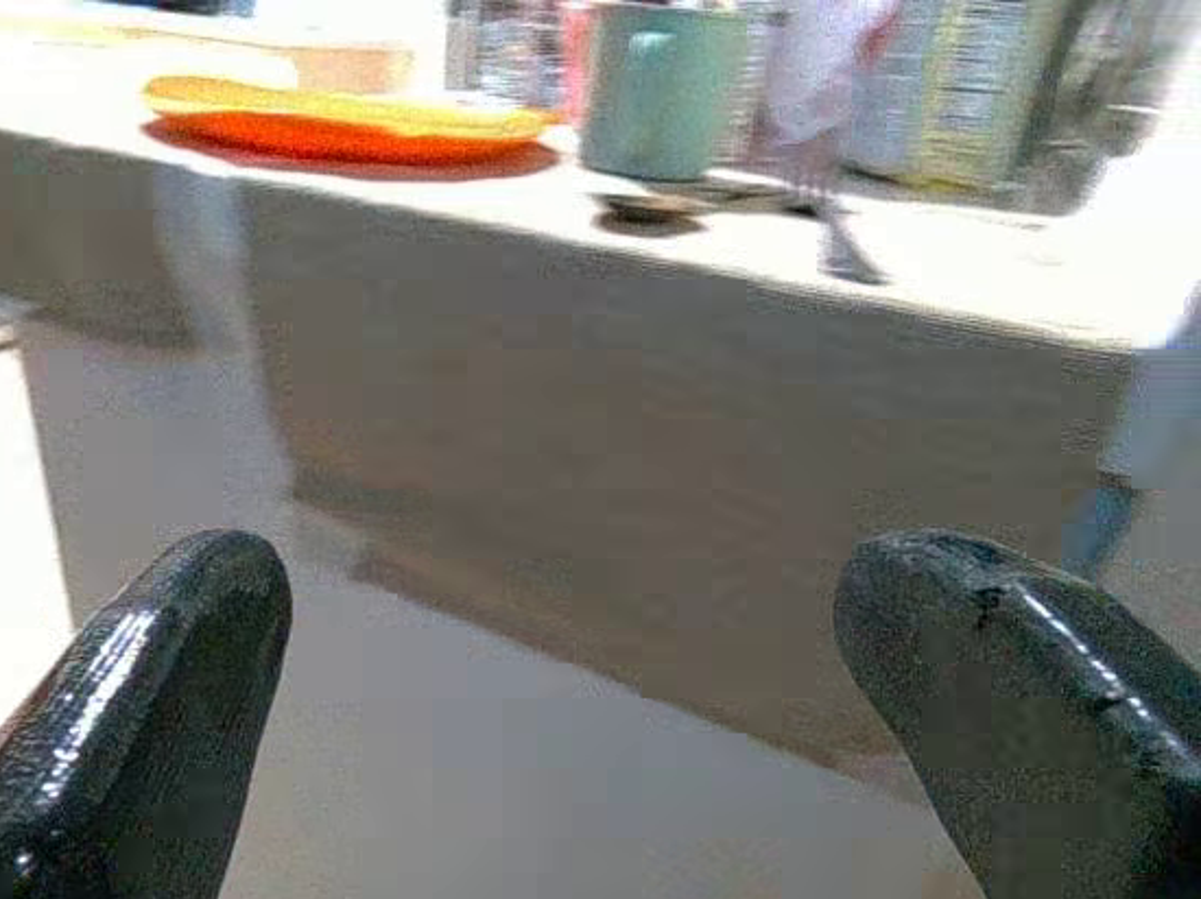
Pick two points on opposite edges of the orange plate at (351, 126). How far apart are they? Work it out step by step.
Actual size ≈ 17.1 cm
Edge pixels: (149, 106), (523, 144)
Apparent size = sqrt((523 - 149)^2 + (144 - 106)^2) = 376 px
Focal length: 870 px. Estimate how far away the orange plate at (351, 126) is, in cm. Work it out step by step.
Depth = focal length * actual size / apparent size = 870 * 17.1 / 376 = 39.6 cm
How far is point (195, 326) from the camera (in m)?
0.392
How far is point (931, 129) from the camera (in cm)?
51.1
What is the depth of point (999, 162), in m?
0.517
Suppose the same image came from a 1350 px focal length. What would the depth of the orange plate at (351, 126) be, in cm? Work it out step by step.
Depth = focal length * actual size / apparent size = 1350 * 17.1 / 376 = 61.4 cm
